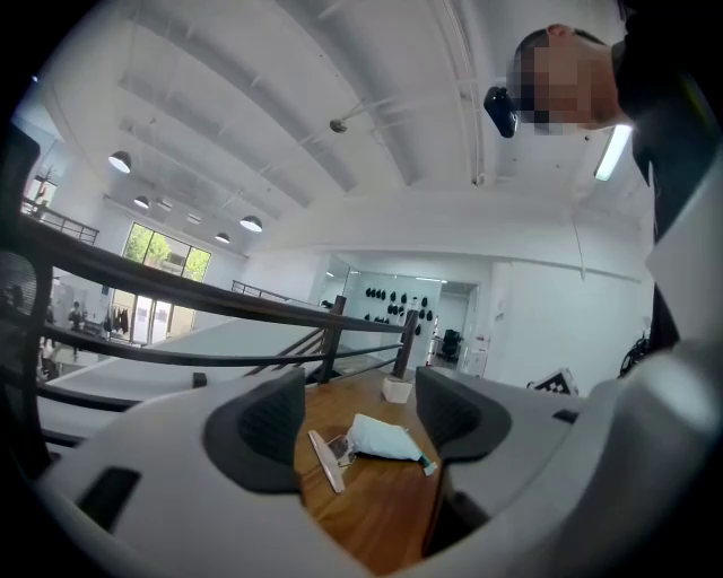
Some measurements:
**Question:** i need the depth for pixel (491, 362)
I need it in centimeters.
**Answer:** 204.7 cm

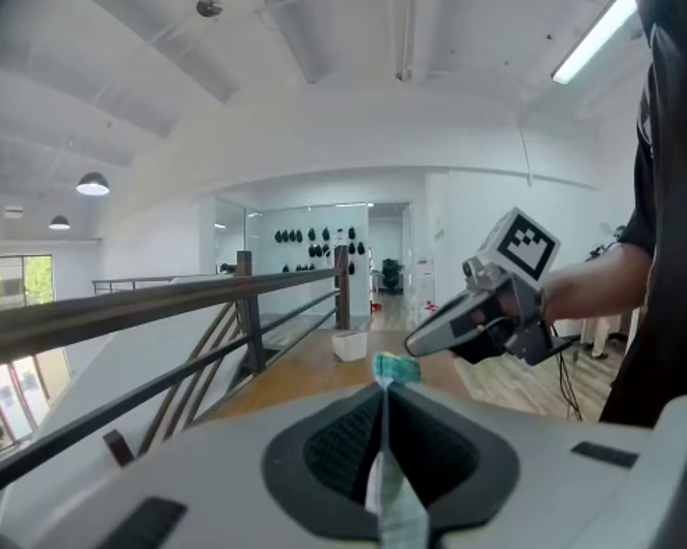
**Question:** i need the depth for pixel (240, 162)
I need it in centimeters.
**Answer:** 261.7 cm

